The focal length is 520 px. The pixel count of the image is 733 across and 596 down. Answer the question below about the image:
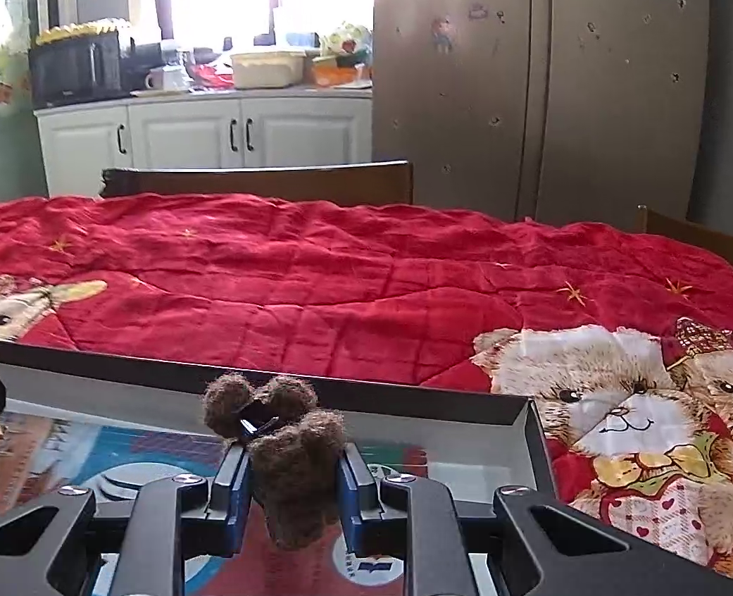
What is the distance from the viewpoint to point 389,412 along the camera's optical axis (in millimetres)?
228

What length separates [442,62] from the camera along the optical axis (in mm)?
1204

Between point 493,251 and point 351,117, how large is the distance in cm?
130.2

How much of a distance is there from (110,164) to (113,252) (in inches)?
63.50

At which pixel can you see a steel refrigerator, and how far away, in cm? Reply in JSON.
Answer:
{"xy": [539, 47], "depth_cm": 115.6}

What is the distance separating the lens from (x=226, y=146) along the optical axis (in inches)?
67.59

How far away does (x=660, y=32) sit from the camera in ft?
3.545

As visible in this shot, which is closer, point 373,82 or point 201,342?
point 201,342

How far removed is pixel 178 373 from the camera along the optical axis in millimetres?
232

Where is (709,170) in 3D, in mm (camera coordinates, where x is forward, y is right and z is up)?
(1226, 983, 368)

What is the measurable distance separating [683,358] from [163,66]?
6.469 ft

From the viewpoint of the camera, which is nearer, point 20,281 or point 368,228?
point 20,281

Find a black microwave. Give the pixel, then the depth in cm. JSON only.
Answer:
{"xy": [77, 65], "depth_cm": 164.0}

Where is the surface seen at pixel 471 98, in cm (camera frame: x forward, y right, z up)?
(123.5, 27.2, 49.6)

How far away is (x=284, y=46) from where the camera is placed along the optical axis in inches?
72.91

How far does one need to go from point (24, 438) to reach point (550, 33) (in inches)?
52.59

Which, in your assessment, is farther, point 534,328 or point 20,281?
point 20,281

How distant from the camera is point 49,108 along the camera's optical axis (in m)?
1.694

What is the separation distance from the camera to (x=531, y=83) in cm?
119.8
